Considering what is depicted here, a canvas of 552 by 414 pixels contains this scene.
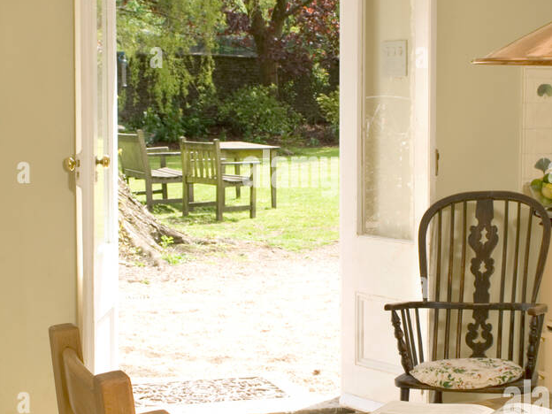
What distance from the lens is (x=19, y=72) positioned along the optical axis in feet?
14.6

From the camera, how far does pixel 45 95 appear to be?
4487mm

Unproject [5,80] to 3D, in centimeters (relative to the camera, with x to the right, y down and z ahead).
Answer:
(-104, -49, 443)

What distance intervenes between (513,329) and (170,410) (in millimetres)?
1749

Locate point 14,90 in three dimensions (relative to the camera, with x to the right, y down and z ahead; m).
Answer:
(-1.01, -0.45, 4.45)

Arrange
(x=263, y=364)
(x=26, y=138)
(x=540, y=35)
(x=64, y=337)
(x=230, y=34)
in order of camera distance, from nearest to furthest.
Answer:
1. (x=540, y=35)
2. (x=64, y=337)
3. (x=26, y=138)
4. (x=263, y=364)
5. (x=230, y=34)

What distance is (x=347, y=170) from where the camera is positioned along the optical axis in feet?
17.1

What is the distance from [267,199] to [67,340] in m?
8.86

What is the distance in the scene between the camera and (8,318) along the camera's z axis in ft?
14.8

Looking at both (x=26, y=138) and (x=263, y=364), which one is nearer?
(x=26, y=138)

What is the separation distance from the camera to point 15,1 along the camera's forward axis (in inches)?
174

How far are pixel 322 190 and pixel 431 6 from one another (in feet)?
20.5

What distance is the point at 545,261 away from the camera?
4.54 m

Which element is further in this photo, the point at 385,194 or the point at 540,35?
the point at 385,194

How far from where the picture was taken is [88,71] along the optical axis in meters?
4.44

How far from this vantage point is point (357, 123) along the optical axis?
5.17 m

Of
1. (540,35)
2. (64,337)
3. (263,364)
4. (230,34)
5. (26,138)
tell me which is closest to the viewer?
(540,35)

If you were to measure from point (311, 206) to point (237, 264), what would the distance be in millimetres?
1609

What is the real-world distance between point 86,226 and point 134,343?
278cm

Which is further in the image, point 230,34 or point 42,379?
point 230,34

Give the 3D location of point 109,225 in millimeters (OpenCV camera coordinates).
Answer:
(-715, 78, 4911)

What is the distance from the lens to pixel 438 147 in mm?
5001

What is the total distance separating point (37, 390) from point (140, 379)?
5.65ft
